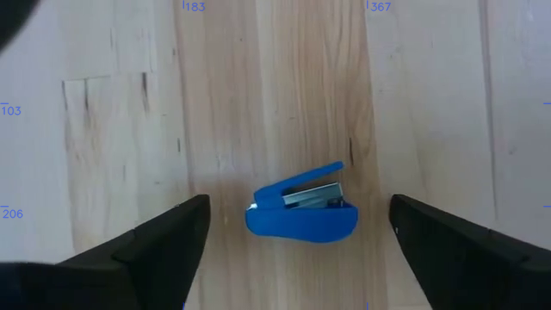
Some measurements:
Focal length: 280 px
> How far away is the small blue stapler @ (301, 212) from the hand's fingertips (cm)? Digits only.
1.3
